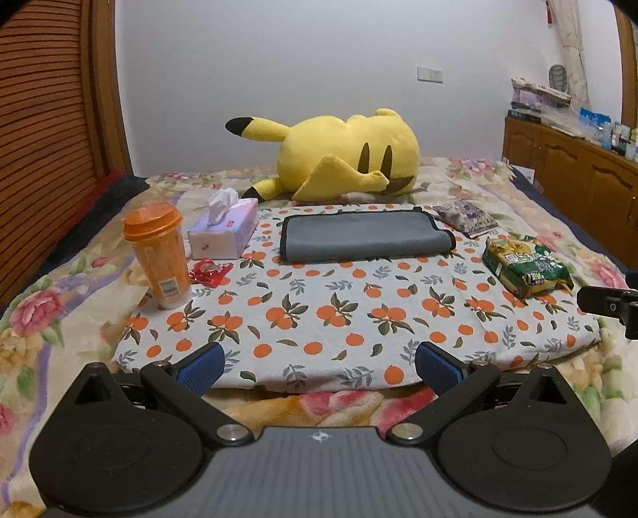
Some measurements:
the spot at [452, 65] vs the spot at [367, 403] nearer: the spot at [367, 403]
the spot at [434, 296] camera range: 1.3 ft
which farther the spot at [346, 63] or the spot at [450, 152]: the spot at [450, 152]
